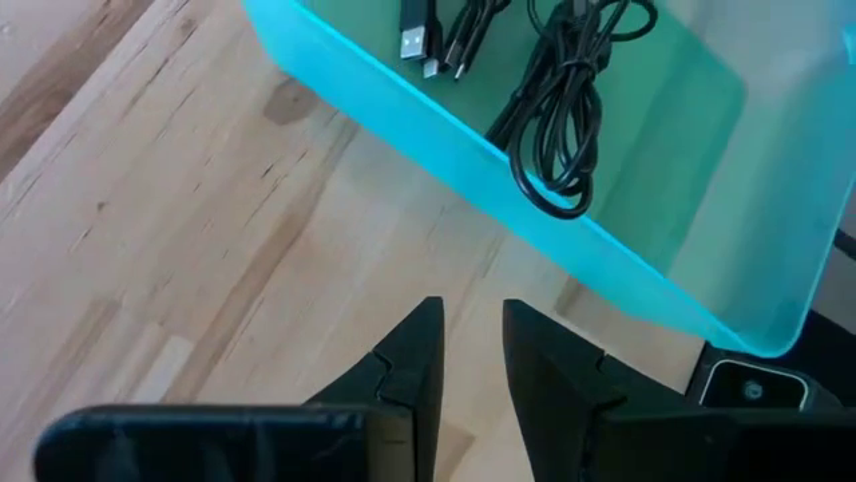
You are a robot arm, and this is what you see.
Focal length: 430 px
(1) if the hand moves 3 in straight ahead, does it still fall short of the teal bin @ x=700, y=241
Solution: Yep
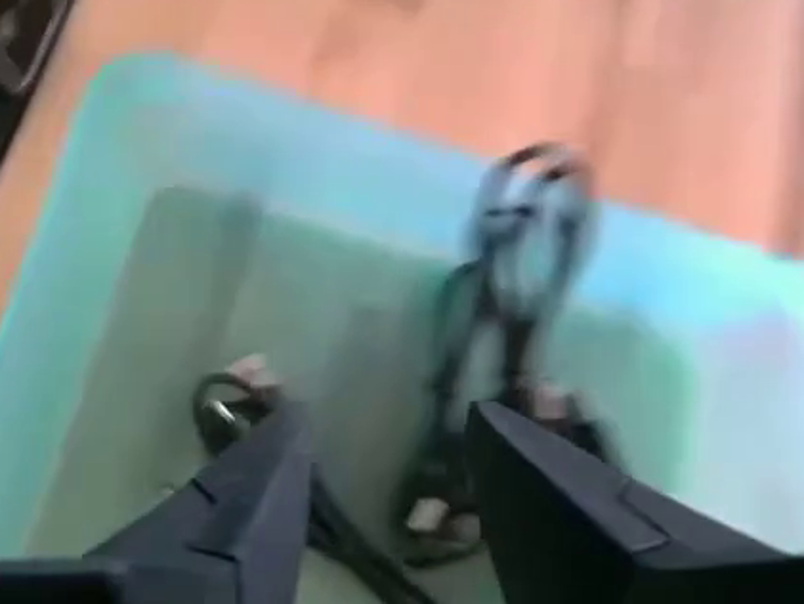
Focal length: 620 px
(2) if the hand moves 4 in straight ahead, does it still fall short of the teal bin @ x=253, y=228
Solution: Yep
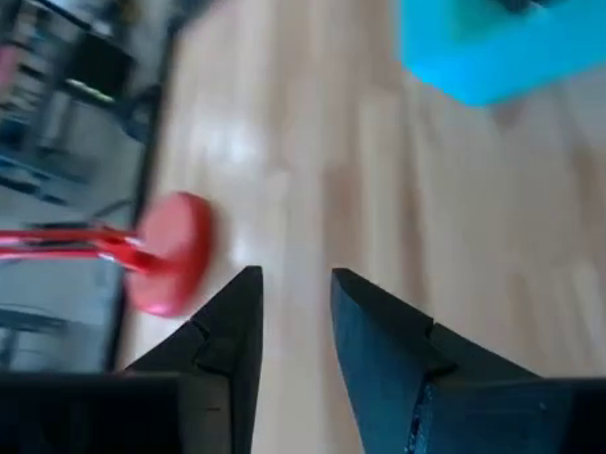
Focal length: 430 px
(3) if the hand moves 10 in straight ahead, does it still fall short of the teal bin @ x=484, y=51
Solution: Nope
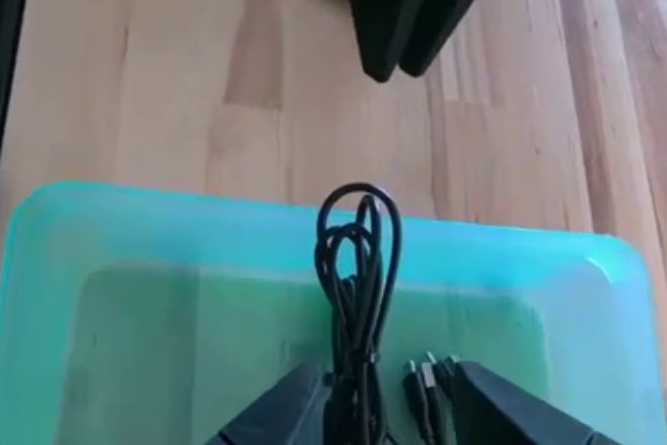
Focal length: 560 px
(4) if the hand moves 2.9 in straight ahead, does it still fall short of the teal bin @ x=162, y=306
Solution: Yep
